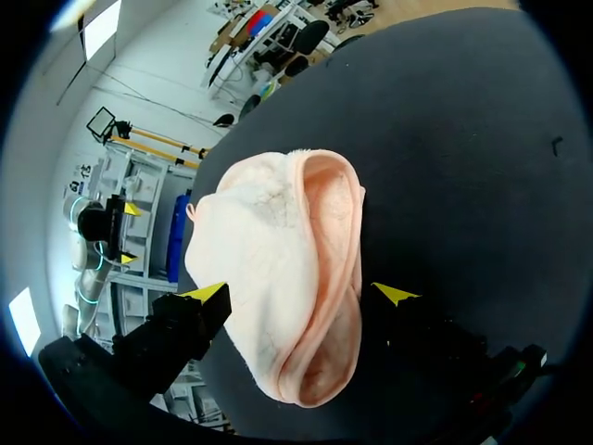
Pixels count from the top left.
Prompt: Could you estimate how far point (274,378) is from the camera?
Options: 0.099 m | 0.499 m | 0.291 m | 0.170 m
Response: 0.099 m

Prompt: Who is nearer to the camera, point (367,100) or point (271,103)?
Options: point (271,103) | point (367,100)
Response: point (367,100)

Prompt: point (215,132) vs point (270,120), which is further away
Options: point (270,120) | point (215,132)
Response: point (215,132)

Prompt: What's the depth of point (248,128) in this frame?
Options: 0.927 m | 0.589 m | 0.374 m
Response: 0.374 m

Prompt: Would you say point (324,311) sits under 0.069 m away from the camera?
Options: Yes | No
Response: No

